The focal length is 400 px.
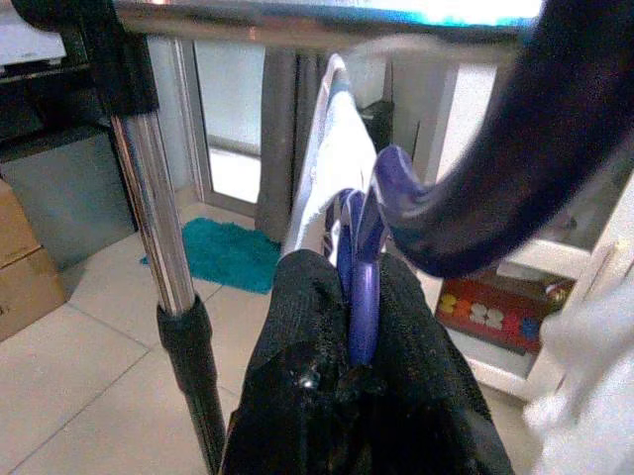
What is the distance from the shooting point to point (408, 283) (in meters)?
0.07

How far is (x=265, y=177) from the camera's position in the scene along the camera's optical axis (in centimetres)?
122.4

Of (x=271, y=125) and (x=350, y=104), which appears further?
(x=271, y=125)

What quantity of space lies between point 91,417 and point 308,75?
99.9 centimetres

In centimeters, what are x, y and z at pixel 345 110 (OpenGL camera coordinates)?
(1.2, 5.4, -17.4)

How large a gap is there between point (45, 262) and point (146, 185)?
3.930 feet

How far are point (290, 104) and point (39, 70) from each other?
654 millimetres

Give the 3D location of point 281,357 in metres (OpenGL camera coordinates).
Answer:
(-0.005, -0.019, -0.060)

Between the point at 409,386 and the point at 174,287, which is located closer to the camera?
the point at 409,386

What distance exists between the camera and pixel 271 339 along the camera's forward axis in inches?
2.52

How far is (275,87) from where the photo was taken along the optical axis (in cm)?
109.2

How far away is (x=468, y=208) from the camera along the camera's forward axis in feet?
0.20

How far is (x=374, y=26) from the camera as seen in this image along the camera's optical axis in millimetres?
115

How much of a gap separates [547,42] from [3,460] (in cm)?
119.9

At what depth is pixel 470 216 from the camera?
0.200ft

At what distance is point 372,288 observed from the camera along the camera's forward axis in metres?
0.07

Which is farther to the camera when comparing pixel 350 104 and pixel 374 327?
pixel 350 104

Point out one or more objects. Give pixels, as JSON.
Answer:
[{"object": "purple hanger", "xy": [359, 289]}]
